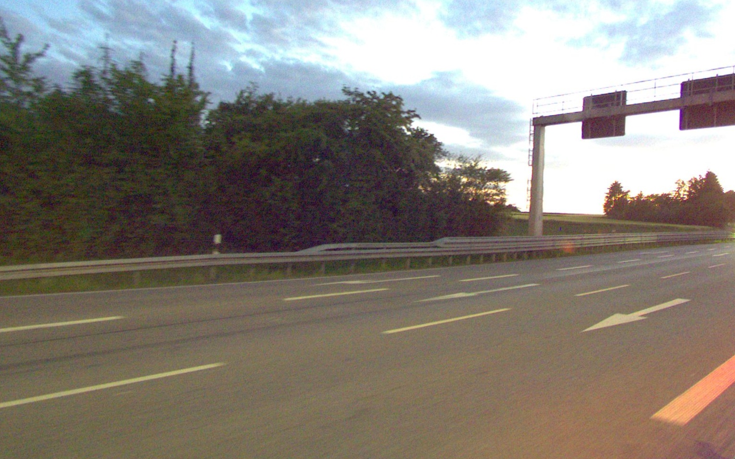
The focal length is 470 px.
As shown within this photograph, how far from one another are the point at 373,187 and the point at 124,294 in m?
13.3

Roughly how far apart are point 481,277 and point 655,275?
576 cm

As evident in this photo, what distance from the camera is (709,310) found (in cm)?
863

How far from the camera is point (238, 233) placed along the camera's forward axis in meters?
18.0

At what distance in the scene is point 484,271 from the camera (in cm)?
1638

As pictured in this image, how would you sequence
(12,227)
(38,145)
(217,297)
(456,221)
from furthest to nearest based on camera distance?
(456,221)
(38,145)
(12,227)
(217,297)

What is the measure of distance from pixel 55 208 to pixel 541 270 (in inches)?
642

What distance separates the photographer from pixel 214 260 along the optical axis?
44.7 ft

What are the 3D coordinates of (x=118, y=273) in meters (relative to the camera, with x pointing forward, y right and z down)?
(14.42, -7.56, 1.28)

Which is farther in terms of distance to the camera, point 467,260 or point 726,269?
point 467,260

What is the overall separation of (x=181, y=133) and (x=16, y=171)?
4888 millimetres

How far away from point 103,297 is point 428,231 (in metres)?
17.3

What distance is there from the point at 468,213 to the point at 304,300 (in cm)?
1829

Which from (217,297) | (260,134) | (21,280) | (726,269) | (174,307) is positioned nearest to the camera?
(174,307)

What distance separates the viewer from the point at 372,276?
48.1 ft

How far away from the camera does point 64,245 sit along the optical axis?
48.8ft

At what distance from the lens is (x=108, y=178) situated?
15373 mm

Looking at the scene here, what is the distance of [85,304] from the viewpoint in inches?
349

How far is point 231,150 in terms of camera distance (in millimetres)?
19241

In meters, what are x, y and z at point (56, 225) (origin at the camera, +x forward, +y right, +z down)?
(16.49, -10.78, -0.14)

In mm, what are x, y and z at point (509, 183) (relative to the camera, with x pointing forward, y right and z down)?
(28219, 8509, -2642)
